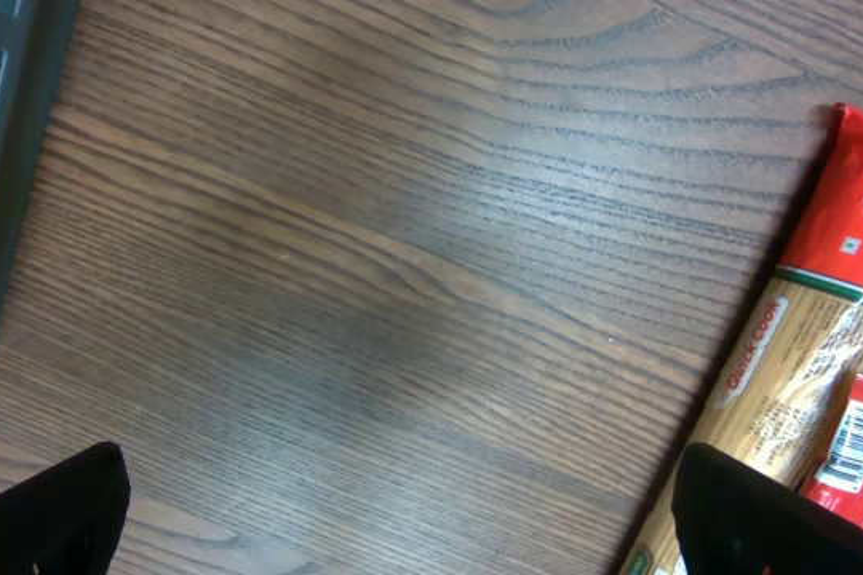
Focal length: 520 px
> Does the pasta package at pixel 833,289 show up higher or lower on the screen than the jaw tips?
higher
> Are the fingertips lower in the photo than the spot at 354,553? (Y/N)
N
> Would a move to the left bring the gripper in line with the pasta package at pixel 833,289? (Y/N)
N
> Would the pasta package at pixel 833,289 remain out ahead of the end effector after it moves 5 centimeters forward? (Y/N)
Y
